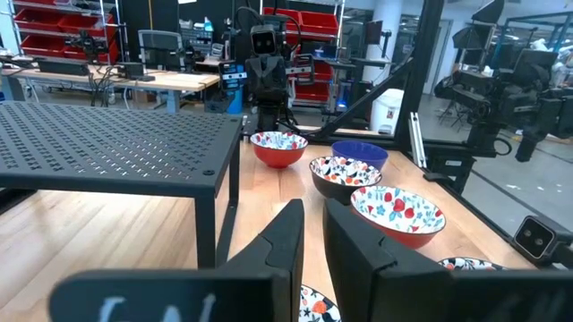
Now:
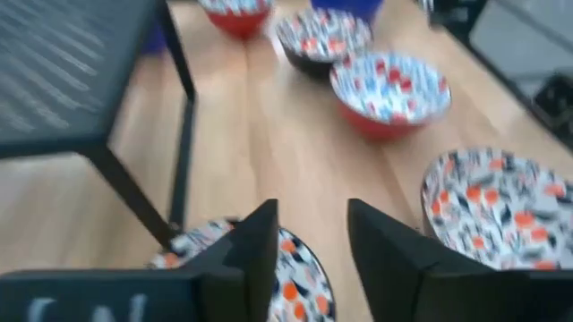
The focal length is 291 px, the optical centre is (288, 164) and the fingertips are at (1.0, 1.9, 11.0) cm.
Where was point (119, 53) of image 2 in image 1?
[224, 150]
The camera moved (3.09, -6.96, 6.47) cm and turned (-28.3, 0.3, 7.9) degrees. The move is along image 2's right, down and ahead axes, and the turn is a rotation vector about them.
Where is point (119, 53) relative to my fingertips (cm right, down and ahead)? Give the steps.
Match in image 1: (224, 150)
Lens distortion: small
With the camera's turn undone = (224, 150) rotated by (28.3, -0.3, -7.9) degrees = (200, 1)
Parallax in x = 200 - 119 = 81 px
Pixels from centre = 200 - 288 = -88 px
Depth = (focal length * move right - pixels from centre * move ahead) / parallax = (291 * 3.09 - (-88) * 6.47) / 81 = (899.19 - (-569.36)) / 81 = 1468.55 / 81 = 18.1 cm
Right of the camera ~ -10.7 cm
Down from the camera ~ -7.0 cm
Offset = (right, down, depth) - fingertips = (-10.7, -7.0, 18.1) - (1.0, 1.9, 11.0) = (-11.7, -8.9, 7.1) cm
Between the fingers? no
